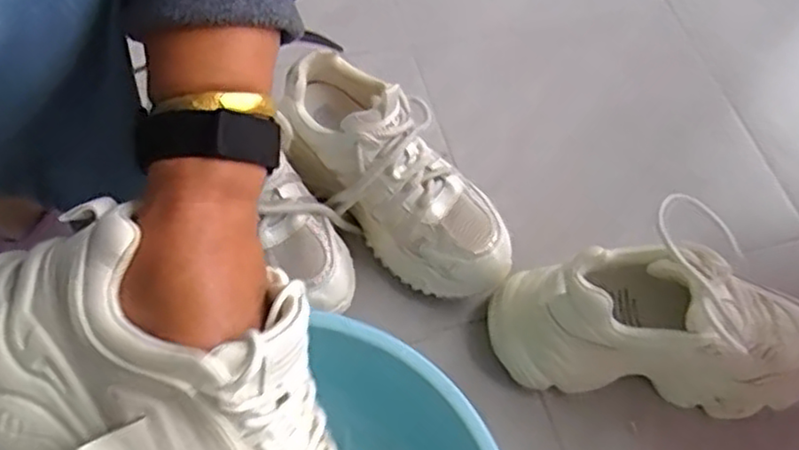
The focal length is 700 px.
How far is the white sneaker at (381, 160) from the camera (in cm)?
55.1
